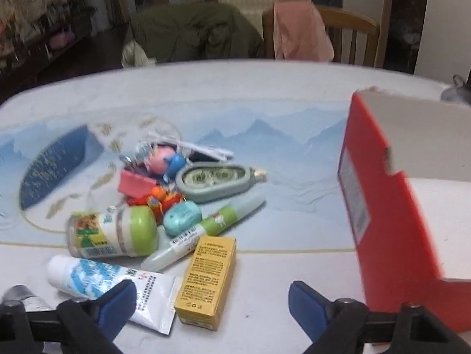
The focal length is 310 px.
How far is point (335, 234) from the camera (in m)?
0.286
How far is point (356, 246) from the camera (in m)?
0.270
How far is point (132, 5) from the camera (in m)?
3.915
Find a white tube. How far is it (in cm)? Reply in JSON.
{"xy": [77, 277], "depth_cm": 24.2}
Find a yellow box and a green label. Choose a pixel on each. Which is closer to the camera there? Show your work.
Yellow box: pixel (205, 286), depth ≈ 22.7 cm
Green label: pixel (223, 217), depth ≈ 28.9 cm
Compare the depths: 22.7 < 28.9
Answer: yellow box
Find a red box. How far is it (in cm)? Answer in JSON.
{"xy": [445, 188], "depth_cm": 30.8}
